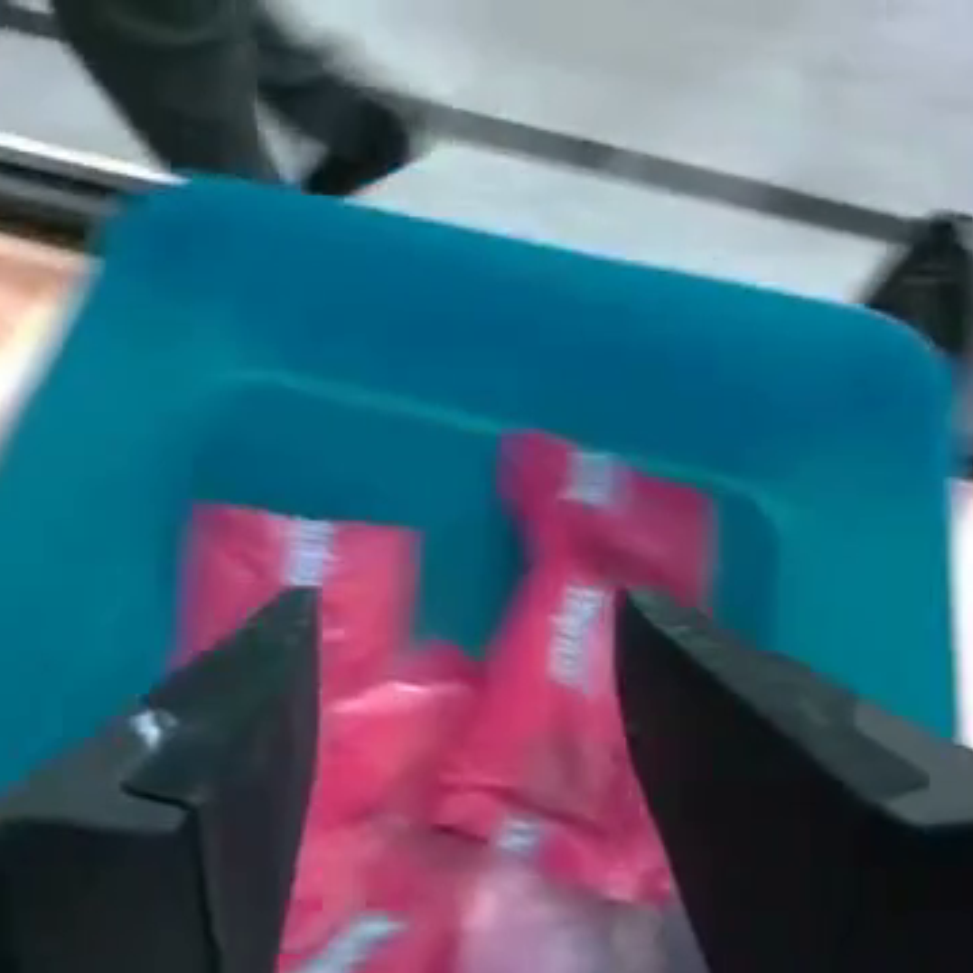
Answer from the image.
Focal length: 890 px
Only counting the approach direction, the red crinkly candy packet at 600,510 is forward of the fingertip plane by 4.8 inches.
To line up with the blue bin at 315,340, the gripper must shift left.
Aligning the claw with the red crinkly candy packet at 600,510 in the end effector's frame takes 1.6 inches to the right and 1.3 inches down.
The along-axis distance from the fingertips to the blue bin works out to 5.7 inches.
